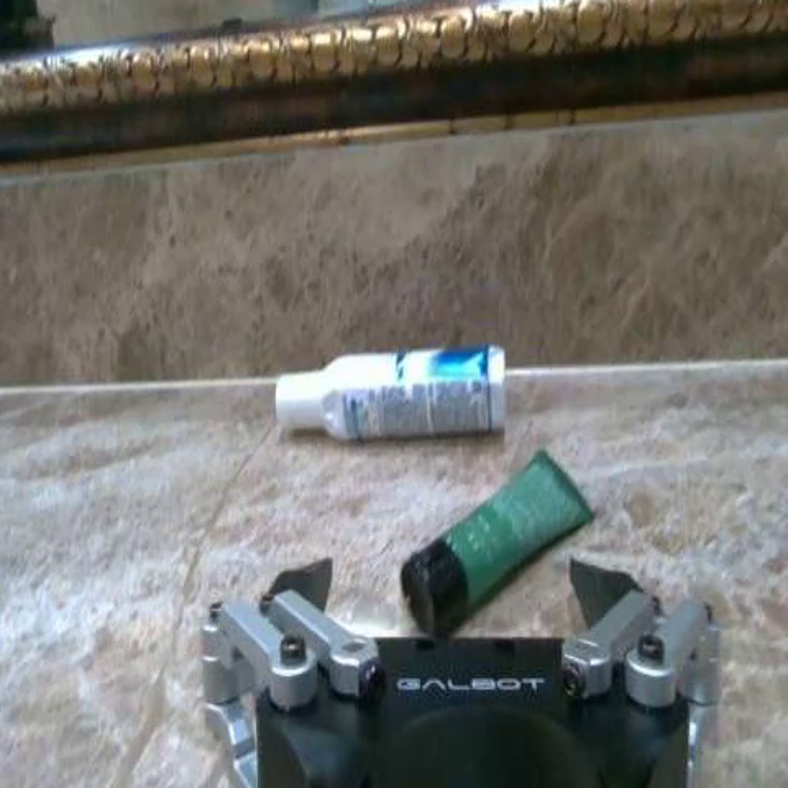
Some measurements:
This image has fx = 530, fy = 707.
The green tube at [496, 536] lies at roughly 22.6 cm from the camera.
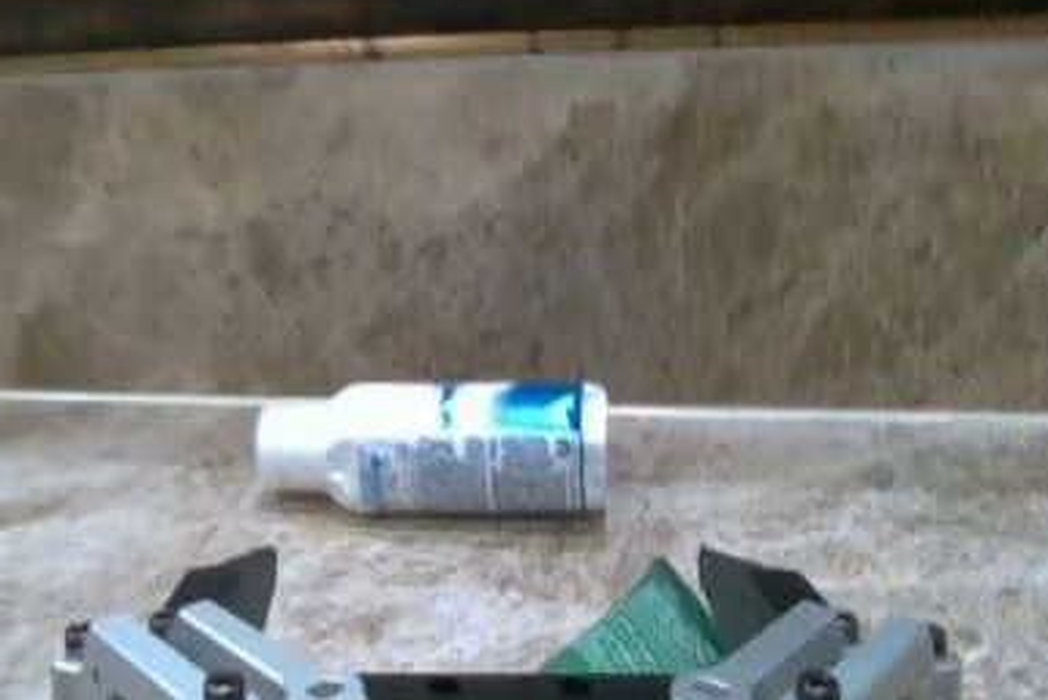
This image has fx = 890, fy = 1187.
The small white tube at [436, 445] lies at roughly 34.1 cm from the camera.
